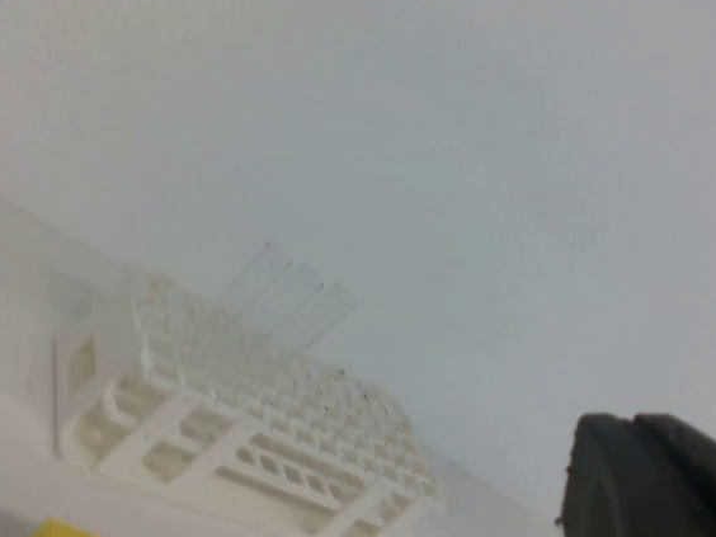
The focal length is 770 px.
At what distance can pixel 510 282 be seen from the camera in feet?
2.36

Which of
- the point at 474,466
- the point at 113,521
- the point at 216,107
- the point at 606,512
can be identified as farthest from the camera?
the point at 474,466

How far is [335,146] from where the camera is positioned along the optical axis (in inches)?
24.51

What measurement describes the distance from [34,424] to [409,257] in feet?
1.20

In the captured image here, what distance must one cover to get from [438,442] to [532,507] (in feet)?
0.51

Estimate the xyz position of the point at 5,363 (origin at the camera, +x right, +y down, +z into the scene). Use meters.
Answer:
(-0.196, 0.053, 0.430)

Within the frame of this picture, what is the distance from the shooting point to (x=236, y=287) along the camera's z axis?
65.0cm

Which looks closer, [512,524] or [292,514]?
[292,514]

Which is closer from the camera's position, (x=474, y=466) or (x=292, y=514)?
(x=292, y=514)

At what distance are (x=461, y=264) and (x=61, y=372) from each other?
0.37m

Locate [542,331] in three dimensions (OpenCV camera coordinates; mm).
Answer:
(179, 62, 753)

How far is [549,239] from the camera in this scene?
0.71 metres

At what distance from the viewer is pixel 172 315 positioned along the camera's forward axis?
0.48 meters

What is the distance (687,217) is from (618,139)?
0.12 m

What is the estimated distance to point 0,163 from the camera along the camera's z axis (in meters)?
0.56

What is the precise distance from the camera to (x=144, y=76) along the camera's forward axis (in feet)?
1.84

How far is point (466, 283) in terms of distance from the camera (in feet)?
2.32

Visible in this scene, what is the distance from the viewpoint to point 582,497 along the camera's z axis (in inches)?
4.34

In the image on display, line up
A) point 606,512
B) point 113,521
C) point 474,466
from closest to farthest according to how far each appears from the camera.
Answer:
point 606,512, point 113,521, point 474,466

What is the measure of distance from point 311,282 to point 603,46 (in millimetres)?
307

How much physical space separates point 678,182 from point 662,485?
2.239 feet

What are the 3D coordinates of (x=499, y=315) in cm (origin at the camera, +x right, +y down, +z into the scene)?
(13.4, 4.5, 73.3)

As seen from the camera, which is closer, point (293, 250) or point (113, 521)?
point (113, 521)
